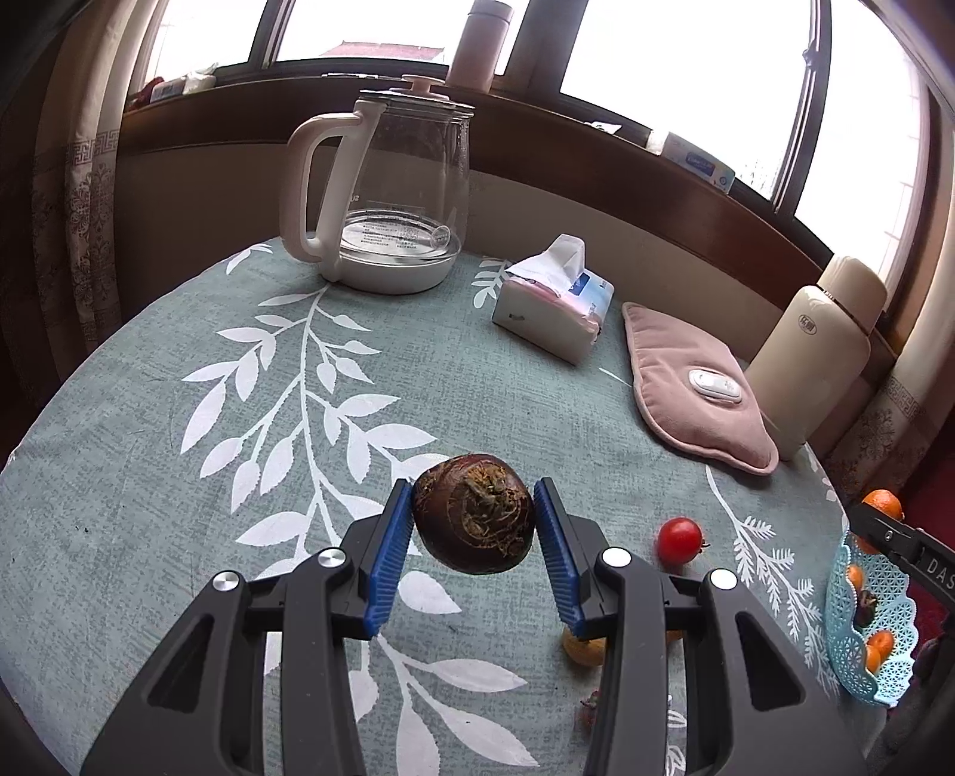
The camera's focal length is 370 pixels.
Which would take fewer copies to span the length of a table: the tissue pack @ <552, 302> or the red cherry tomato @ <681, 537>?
the tissue pack
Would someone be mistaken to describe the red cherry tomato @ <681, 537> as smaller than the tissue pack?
no
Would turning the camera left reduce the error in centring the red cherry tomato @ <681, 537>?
no
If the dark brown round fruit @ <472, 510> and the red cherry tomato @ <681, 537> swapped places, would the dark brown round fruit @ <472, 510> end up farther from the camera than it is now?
yes
